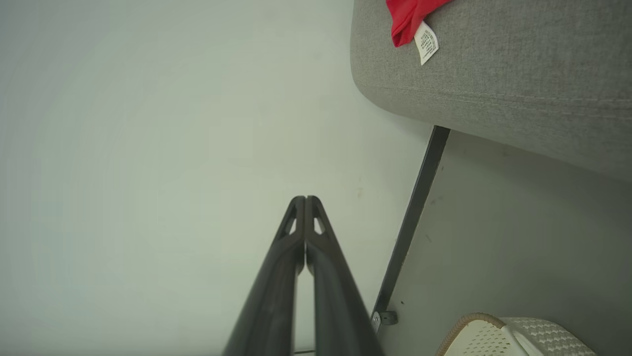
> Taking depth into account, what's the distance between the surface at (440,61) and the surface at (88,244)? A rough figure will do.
77 cm
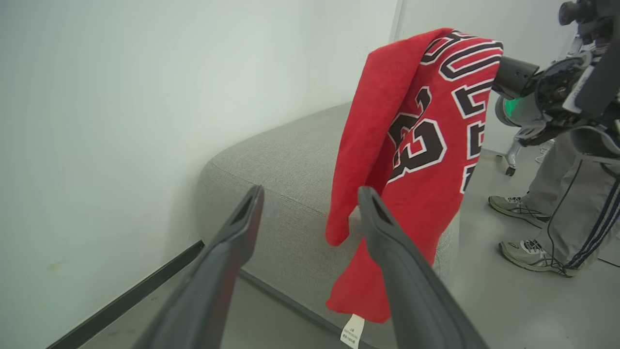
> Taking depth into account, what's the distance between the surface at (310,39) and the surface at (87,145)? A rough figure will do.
69 cm
